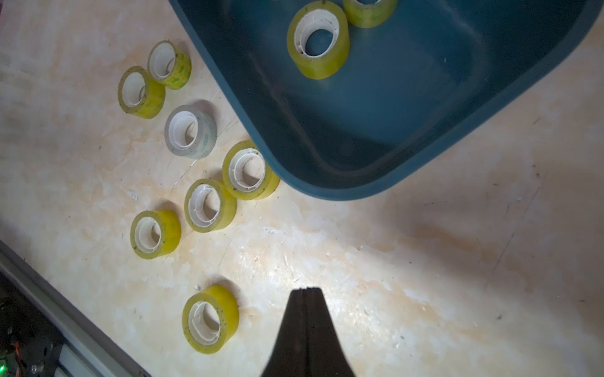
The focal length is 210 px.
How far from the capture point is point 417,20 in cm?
16.1

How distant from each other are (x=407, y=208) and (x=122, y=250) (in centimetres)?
30.4

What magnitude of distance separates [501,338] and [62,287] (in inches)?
18.17

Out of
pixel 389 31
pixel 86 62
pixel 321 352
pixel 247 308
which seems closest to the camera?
pixel 321 352

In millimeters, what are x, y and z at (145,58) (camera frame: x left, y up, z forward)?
(185, 142, 249)

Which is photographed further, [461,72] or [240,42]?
[240,42]

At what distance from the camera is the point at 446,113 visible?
151 millimetres

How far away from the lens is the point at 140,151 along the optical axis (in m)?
0.244

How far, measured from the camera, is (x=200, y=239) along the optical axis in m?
0.213

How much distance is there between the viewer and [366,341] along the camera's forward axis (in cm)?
16.3

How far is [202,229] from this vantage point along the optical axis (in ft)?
0.629

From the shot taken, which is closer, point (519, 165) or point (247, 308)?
point (519, 165)

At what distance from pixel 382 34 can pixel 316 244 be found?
167 millimetres

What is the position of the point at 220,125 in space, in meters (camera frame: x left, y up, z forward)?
(0.081, 0.057, 0.214)

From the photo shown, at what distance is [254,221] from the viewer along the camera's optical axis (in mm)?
196

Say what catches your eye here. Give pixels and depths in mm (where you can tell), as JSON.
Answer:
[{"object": "greyish clear roll", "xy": [191, 131]}, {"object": "single yellowish roll", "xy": [209, 319], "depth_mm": 203}]

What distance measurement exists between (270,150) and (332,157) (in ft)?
0.235

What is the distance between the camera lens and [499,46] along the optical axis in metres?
0.136
